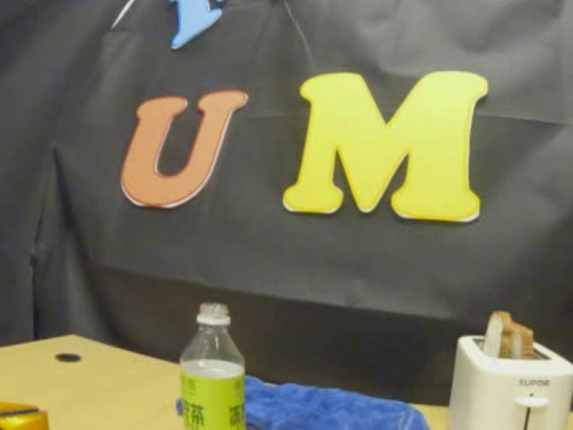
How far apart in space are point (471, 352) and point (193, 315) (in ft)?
1.915

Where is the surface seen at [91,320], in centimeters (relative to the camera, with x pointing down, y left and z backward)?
(29.3, 56.2, -107.7)

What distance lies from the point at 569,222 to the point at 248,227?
0.581 m

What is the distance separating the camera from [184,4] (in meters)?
1.193

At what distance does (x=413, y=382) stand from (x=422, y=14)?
0.831 meters

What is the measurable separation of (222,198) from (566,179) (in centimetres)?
65.5

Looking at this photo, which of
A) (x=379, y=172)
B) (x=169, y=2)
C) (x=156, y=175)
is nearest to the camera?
(x=379, y=172)

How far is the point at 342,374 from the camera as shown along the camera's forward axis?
0.722 metres

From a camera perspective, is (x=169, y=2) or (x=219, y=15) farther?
(x=169, y=2)

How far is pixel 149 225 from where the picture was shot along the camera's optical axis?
0.985m

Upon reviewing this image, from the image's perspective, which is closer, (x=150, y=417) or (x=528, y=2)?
(x=150, y=417)

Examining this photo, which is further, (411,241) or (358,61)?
(358,61)

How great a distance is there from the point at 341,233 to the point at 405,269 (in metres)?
0.137

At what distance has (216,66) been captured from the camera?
3.351ft

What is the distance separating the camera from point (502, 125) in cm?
65.5

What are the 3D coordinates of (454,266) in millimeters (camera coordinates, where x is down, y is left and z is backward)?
(94, -270, -653)

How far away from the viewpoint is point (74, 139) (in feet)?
4.056

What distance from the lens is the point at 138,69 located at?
1.185m

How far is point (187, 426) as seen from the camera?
0.365 meters

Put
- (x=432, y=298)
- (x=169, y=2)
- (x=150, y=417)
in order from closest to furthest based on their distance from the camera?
(x=150, y=417), (x=432, y=298), (x=169, y=2)

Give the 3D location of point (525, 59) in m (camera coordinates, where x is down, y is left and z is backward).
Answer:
(-0.345, -0.409, -0.663)

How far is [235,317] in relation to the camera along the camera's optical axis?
81.6 centimetres

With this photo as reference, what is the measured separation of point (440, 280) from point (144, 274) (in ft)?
2.162
